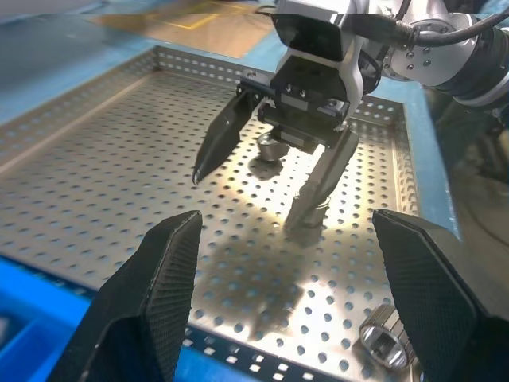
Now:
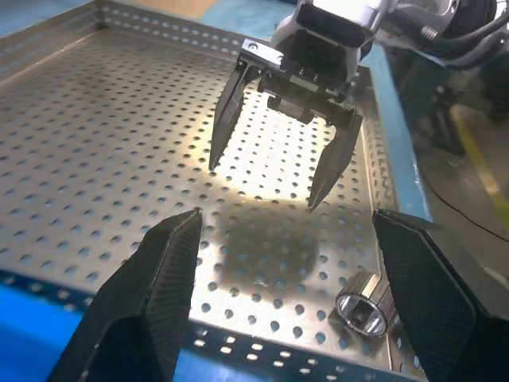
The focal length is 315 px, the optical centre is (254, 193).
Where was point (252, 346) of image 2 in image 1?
[278, 367]
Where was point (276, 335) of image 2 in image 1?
[301, 358]
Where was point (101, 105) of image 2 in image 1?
[153, 140]
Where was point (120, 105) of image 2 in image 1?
[169, 140]
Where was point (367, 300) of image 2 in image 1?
[389, 332]
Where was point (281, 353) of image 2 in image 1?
[304, 375]
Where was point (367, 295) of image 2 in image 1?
[389, 327]
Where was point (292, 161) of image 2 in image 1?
hidden
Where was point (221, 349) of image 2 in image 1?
[251, 367]
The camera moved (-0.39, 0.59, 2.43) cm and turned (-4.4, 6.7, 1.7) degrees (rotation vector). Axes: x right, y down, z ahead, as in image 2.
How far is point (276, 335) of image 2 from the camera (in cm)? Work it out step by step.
In image 1: (301, 358)
Lens distortion: small
With the camera's turn undone = (301, 358) rotated by (4.4, -6.7, -1.7) degrees = (267, 326)
Disparity in x = 267 − 276 = -9 px, too small to triangulate
Depth ≈ 18.5 cm
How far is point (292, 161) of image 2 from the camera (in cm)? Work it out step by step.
In image 1: hidden, so can't triangulate
Depth ≈ 31.3 cm
